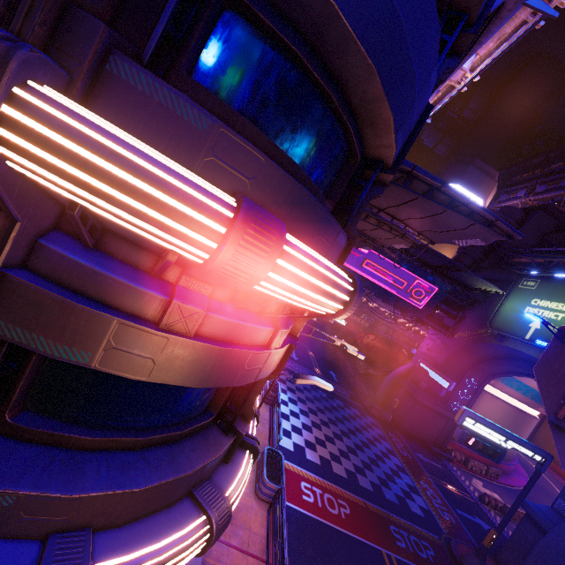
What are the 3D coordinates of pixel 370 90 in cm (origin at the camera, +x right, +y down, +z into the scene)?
(119, -260, 383)

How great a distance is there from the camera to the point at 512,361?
24766mm

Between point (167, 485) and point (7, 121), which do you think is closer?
point (7, 121)

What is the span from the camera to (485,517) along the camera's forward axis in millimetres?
21094

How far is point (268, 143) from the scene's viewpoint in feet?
12.1

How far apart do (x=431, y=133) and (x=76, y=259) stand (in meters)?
89.3

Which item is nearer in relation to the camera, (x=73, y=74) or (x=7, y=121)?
(x=7, y=121)

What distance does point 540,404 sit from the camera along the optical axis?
103 ft

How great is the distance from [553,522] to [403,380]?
16718mm

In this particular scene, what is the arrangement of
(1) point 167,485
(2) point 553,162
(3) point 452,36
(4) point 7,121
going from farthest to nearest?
(2) point 553,162 > (3) point 452,36 > (1) point 167,485 > (4) point 7,121

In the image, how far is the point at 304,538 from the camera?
447 inches

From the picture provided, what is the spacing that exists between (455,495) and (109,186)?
98.1 feet

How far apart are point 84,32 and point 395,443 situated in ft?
99.6

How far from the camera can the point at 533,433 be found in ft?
186

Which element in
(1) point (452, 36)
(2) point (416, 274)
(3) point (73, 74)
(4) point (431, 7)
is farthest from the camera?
(2) point (416, 274)

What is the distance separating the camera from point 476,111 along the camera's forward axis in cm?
6856

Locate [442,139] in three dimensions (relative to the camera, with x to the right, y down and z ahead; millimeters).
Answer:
(41334, -36779, 72875)

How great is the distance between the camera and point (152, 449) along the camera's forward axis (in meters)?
4.48

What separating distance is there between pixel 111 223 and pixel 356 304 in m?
3.49

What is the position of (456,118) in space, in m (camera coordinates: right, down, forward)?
(43.16, -40.54, 69.94)

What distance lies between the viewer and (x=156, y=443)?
4.55m

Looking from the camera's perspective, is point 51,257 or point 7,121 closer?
point 7,121

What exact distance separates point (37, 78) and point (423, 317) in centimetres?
3133
